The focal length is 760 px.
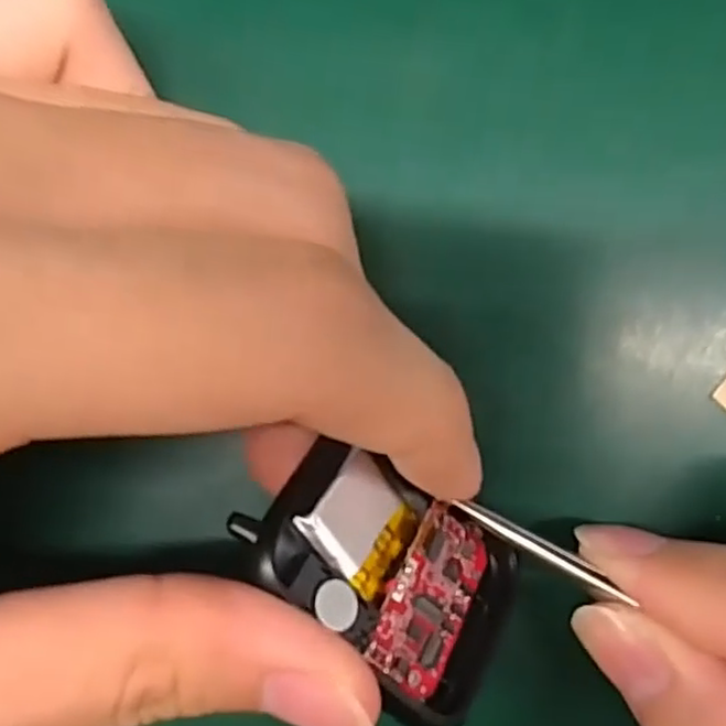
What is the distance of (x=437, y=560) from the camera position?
12.0cm

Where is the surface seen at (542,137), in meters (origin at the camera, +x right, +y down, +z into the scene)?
(0.064, -0.078, 0.275)

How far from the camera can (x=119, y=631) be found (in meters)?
0.091

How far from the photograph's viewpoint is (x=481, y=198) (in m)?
0.279

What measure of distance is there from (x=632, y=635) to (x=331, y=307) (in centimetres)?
7.0

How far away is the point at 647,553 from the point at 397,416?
4.9 cm

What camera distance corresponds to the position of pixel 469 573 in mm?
123

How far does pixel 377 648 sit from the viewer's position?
0.108m

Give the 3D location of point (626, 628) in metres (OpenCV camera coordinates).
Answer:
(0.040, 0.040, 0.109)

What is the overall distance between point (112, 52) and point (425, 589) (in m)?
0.094

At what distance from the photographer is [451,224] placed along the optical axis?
0.282 metres

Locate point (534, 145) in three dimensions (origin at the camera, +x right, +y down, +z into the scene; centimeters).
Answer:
(6.2, -7.5, 27.5)

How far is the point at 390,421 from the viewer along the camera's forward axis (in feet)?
0.295

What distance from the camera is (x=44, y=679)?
88 mm

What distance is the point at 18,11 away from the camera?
11.2 cm
